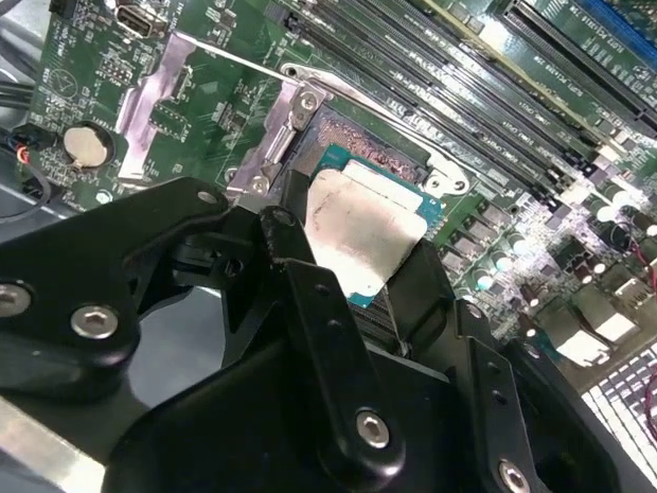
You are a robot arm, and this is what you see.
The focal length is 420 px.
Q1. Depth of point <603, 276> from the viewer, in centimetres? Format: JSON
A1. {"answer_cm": 22.2}

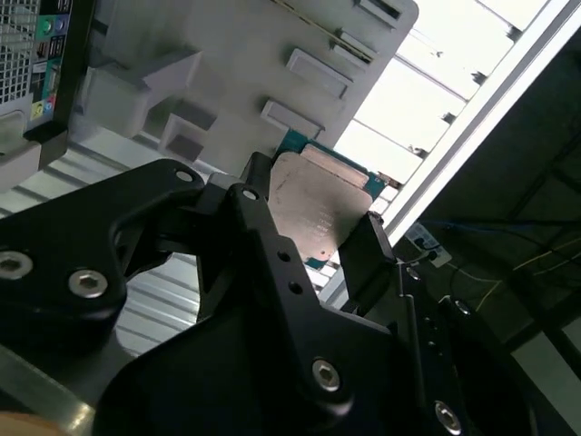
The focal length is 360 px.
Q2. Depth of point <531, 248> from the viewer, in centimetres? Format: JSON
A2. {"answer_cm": 134.0}

